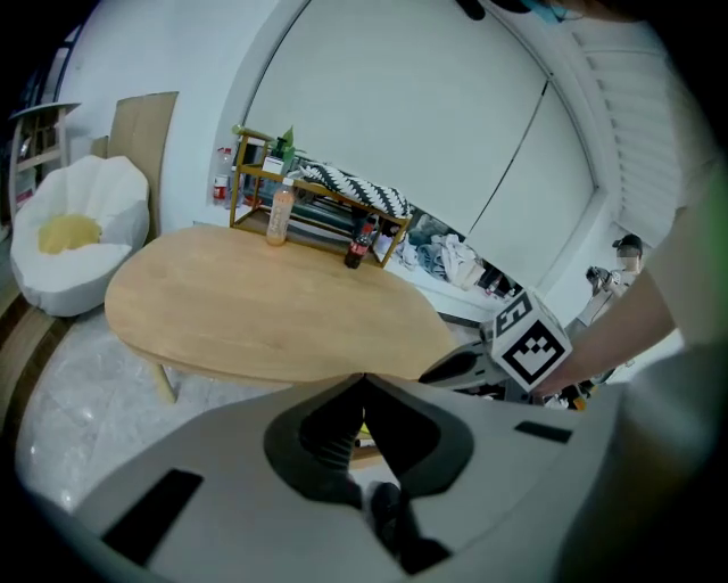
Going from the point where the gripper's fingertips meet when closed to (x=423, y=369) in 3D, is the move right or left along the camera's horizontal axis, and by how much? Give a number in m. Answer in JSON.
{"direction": "right", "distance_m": 0.140}

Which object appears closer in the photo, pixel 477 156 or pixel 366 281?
pixel 366 281

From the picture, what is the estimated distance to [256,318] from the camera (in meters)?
0.317

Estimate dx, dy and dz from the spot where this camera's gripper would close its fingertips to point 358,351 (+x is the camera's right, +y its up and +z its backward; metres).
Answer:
(-0.020, -0.075, -0.256)

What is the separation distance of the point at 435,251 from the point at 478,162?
0.745 meters

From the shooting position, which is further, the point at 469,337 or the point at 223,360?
the point at 469,337

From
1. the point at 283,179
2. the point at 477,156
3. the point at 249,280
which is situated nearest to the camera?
the point at 249,280

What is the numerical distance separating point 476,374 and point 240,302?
0.437 meters

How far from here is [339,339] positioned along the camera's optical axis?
14.54 inches

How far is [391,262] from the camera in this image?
1.132m

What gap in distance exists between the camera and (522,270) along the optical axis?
1.624 metres

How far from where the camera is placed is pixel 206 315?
26.2 centimetres

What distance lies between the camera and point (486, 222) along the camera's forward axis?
1.215 m

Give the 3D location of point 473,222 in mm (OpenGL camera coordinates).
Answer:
(889, 574, -1208)

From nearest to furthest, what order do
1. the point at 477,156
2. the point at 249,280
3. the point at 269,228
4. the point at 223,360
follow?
the point at 223,360 < the point at 249,280 < the point at 269,228 < the point at 477,156

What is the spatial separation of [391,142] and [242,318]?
1.143 m

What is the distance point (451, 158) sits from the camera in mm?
895

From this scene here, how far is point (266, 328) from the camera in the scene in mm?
310

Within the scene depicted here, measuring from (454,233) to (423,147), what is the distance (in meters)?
0.703

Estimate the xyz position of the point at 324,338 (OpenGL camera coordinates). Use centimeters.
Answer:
(-8.5, -9.8, -35.5)

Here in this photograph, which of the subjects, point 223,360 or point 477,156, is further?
point 477,156

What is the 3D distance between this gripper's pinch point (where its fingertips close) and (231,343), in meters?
0.285

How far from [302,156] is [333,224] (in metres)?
0.496

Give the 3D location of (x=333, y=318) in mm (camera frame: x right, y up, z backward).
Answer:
(-75, -62, -412)

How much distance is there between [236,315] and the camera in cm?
29.7

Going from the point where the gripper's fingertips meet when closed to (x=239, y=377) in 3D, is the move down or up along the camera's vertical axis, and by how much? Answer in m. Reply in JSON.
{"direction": "down", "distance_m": 0.083}

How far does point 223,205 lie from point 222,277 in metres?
0.755
